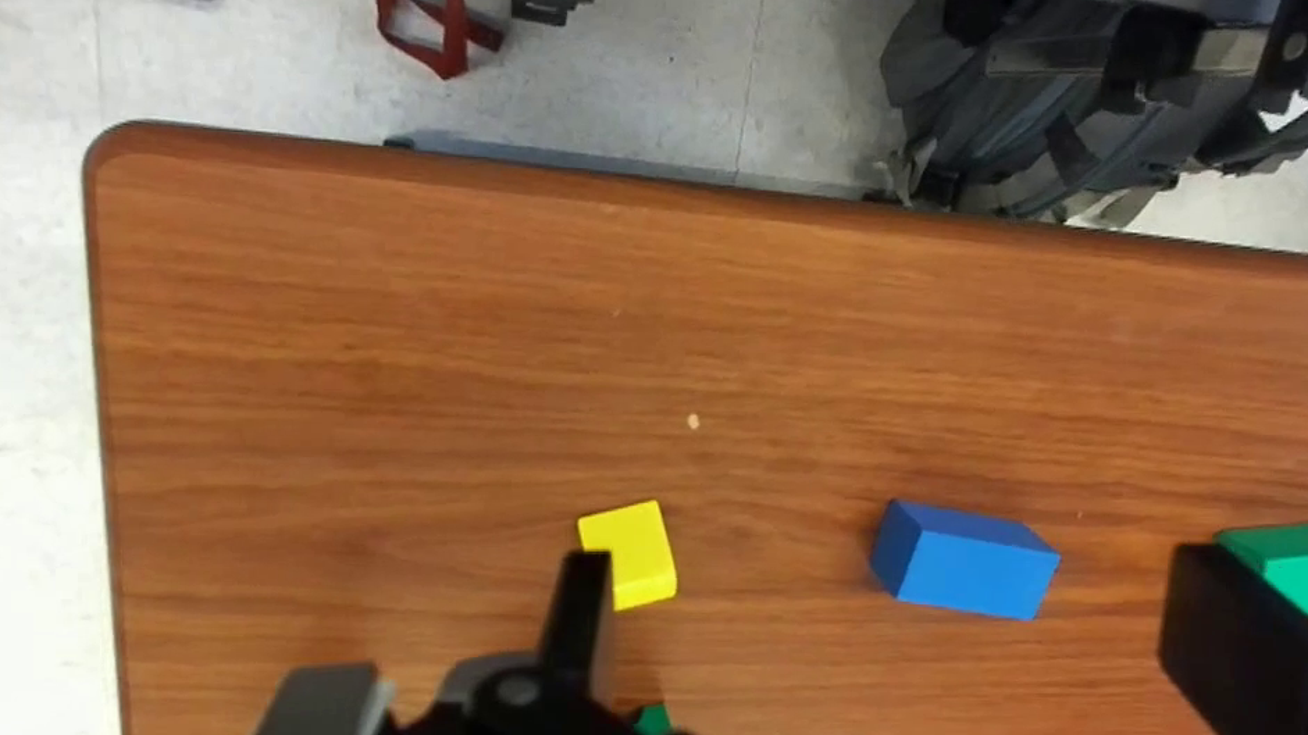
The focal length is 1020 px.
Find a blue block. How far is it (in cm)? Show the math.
Location: (961, 560)
Edge pixels: (875, 546), (1051, 578)
Span in the image = √((1051 − 875)² + (578 − 546)²) = 179 px
Actual span ≈ 6.9 cm
Depth = focal length × actual span / span in the image = 1020 × 6.9 / 179 = 39.3 cm
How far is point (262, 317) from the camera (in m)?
0.32
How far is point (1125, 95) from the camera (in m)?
0.46
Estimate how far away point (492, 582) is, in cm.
36.8
